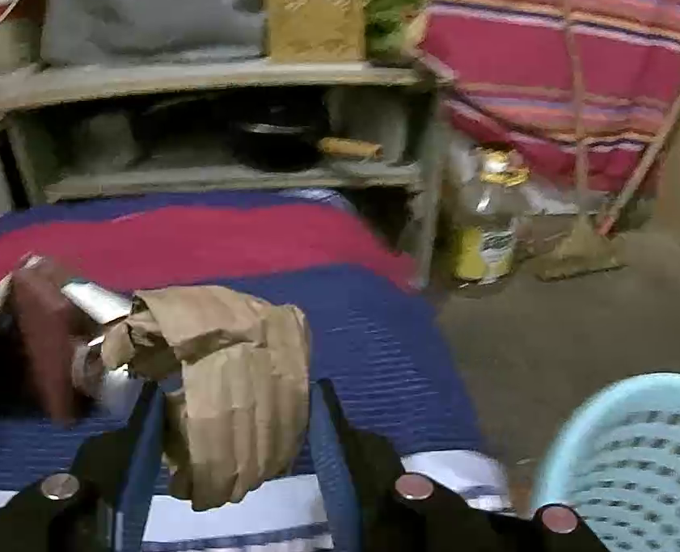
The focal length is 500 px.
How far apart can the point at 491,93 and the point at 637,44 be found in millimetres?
523

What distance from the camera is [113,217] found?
1.365ft

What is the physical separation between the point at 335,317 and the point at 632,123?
1.39 meters

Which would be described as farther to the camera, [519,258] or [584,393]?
[519,258]

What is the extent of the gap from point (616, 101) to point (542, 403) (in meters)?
0.90

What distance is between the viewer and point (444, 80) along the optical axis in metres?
0.72

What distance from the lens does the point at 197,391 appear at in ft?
0.34

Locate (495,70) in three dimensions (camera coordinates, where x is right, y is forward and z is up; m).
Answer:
(0.419, 1.166, 0.513)

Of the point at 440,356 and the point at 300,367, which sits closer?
the point at 300,367

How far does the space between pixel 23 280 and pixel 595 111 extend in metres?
1.43

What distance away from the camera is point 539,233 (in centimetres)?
133.7

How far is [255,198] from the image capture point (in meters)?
0.45

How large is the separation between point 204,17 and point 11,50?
444 mm

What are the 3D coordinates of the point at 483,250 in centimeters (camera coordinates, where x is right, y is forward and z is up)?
(32.9, 110.7, 5.6)

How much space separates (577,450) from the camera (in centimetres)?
23.7

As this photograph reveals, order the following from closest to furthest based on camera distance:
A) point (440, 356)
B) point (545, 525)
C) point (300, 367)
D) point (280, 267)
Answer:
point (545, 525) → point (300, 367) → point (440, 356) → point (280, 267)

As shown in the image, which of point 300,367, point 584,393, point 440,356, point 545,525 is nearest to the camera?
point 545,525

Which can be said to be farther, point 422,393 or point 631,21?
point 631,21

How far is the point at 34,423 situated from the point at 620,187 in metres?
1.59

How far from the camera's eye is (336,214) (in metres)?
0.45

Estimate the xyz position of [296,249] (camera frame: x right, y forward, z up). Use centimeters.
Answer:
(-3.4, 39.1, 2.1)

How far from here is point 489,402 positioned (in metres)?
0.93

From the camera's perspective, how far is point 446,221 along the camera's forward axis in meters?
1.19
